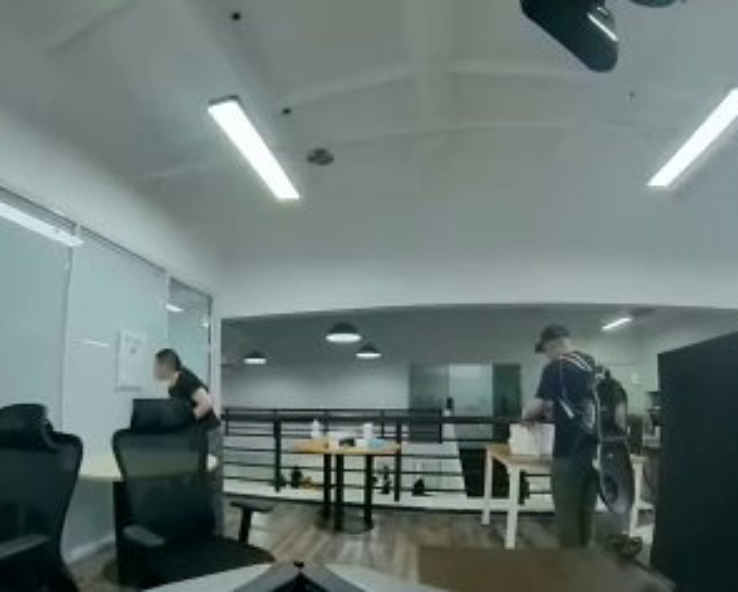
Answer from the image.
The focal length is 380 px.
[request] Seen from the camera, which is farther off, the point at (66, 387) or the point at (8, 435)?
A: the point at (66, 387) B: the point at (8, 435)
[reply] A
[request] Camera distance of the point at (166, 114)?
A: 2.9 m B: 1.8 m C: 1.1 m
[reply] A
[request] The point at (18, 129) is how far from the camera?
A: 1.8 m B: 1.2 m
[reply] A
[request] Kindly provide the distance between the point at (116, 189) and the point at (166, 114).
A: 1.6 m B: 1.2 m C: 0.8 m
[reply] C
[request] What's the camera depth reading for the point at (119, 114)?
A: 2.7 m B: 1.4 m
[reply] A
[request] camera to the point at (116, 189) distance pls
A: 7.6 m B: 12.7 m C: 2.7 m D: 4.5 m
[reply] C
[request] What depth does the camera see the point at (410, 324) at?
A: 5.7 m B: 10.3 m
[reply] A
